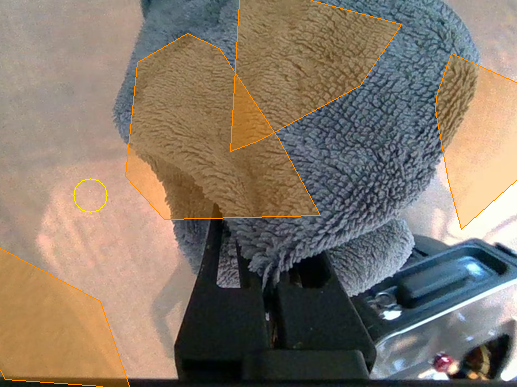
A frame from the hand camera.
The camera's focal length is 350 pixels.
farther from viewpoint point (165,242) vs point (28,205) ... Point (165,242)
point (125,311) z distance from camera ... 0.568 meters
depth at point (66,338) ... 0.543 meters
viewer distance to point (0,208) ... 0.396 meters
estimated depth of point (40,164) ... 0.395 meters
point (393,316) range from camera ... 0.433 meters
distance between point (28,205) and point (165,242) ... 0.198 meters
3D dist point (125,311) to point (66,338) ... 0.103 meters
